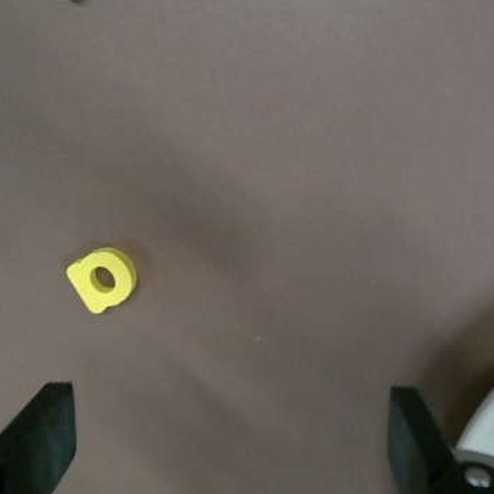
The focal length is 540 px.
The separation between the fingertips and the yellow round-bowled letter measures 10 centimeters.
